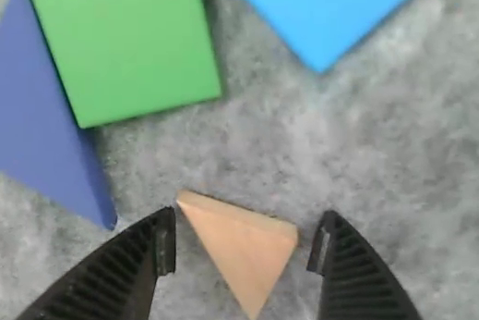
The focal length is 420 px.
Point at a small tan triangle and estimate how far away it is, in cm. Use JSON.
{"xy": [244, 254], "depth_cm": 11.8}
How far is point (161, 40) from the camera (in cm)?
9.4
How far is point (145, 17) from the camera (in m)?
0.09
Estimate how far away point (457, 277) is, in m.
0.13
